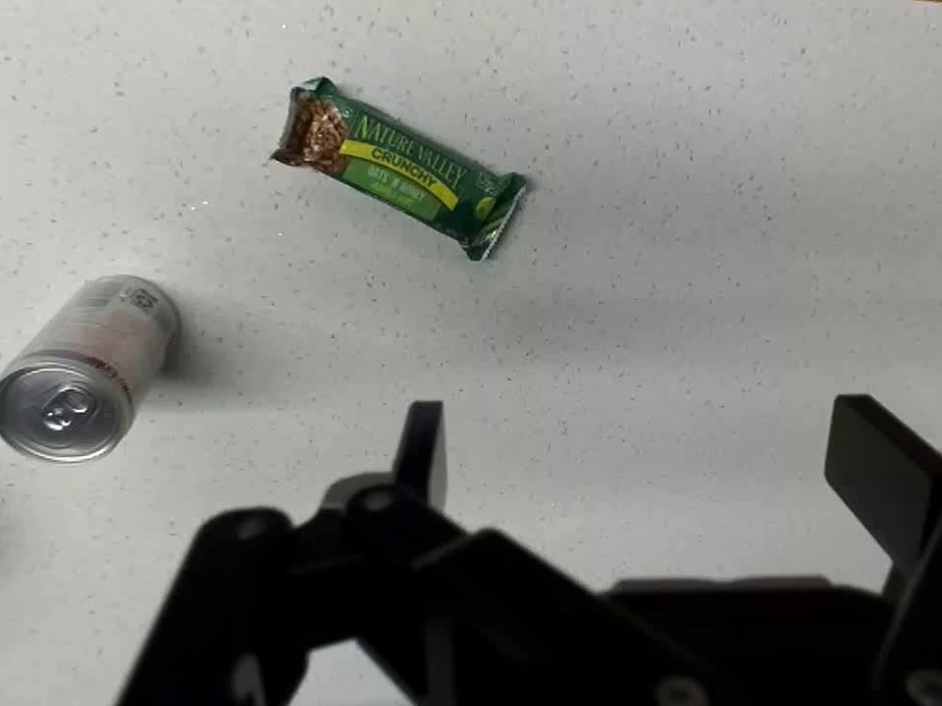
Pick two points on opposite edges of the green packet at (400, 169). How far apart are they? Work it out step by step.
Physical size ≈ 12.8 cm
Opposite edges: (289, 113), (505, 222)
Size in the image = √((505 - 289)² + (222 - 113)²) = 242 px
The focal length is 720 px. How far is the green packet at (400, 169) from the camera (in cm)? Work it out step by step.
Depth = focal length · physical size / size in the image = 720 · 12.8 / 242 = 38.1 cm
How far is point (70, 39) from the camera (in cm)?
34.4
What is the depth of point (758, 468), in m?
0.543
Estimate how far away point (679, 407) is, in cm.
50.5
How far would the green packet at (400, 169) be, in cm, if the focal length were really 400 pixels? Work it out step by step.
Depth = focal length · physical size / size in the image = 400 · 12.8 / 242 = 21.2 cm
